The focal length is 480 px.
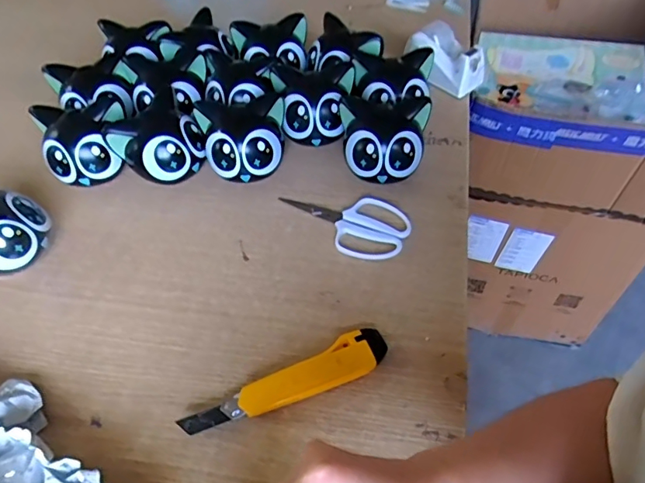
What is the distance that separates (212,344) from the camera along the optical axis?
0.46 metres

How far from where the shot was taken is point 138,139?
57.4 centimetres

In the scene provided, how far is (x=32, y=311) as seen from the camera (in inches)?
19.80

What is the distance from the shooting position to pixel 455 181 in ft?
1.91

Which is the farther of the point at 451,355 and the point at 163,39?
the point at 163,39

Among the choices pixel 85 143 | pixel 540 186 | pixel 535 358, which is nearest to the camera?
pixel 85 143

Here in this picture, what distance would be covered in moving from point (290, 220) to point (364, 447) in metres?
0.27

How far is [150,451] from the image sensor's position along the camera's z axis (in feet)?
1.33

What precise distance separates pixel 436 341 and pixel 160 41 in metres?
0.55

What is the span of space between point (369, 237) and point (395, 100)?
18.5 centimetres

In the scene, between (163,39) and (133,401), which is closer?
(133,401)

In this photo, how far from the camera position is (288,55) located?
0.68 metres

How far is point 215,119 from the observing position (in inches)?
22.44

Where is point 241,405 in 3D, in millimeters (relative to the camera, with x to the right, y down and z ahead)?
(-69, 141, 410)

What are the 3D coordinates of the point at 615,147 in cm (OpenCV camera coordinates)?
(44.1, -14.1, 71.7)

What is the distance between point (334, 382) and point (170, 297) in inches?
7.77

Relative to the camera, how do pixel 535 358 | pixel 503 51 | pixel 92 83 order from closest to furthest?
pixel 92 83 → pixel 503 51 → pixel 535 358

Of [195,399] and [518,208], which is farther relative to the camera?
[518,208]

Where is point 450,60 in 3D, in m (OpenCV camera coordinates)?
(0.176, -0.248, 0.663)

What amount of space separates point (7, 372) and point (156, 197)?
0.24 meters

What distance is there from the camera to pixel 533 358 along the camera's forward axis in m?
1.25

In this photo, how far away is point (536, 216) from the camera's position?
35.20 inches

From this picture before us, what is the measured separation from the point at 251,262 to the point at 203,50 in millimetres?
327
